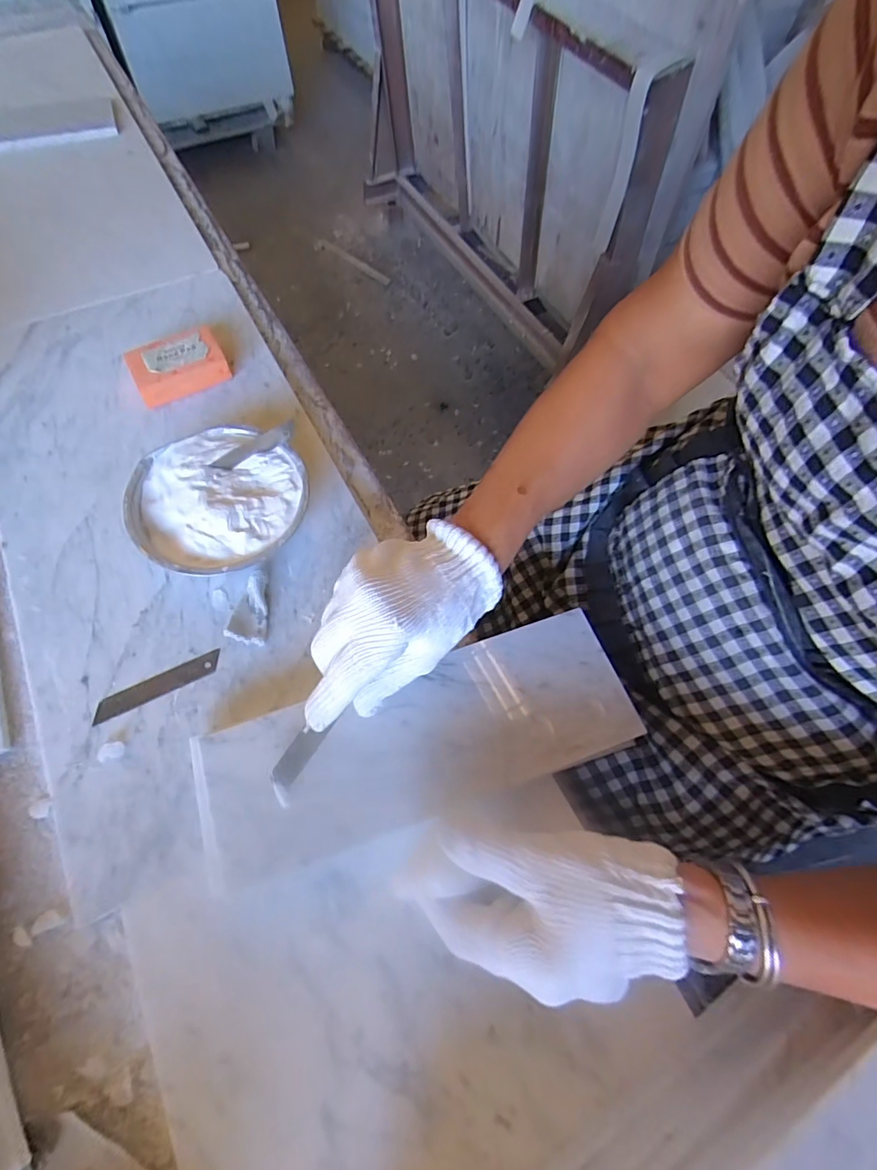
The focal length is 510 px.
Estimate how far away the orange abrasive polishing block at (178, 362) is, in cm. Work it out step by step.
Opposite edges: (134, 384), (223, 350)
Actual span ≈ 10.0 cm
Span in pixels = √((223 − 134)² + (384 − 350)²) = 95 px
Depth = focal length × actual span ÷ span in pixels = 510 × 10.0 ÷ 95 = 53.7 cm
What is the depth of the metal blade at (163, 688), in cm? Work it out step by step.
Opposite edges: (93, 715), (218, 659)
Actual span ≈ 10.7 cm
Span in pixels = √((218 − 93)² + (715 − 659)²) = 137 px
Depth = focal length × actual span ÷ span in pixels = 510 × 10.7 ÷ 137 = 39.8 cm
